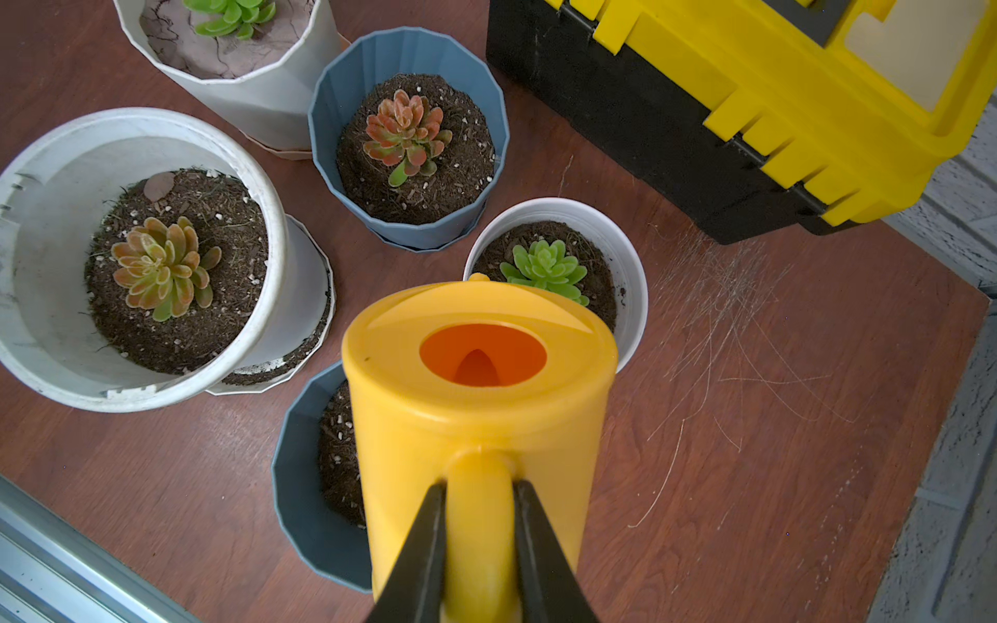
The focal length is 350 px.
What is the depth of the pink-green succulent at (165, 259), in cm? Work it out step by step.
Actual size ≈ 6.4 cm
Edges: (151, 217), (184, 313)
Size in pixels = √((184 - 151)² + (313 - 217)²) = 102 px
Depth = focal length × actual size / size in pixels = 350 × 6.4 / 102 = 22.0 cm
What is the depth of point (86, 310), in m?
0.239
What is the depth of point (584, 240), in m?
0.277
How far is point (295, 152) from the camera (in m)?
0.341
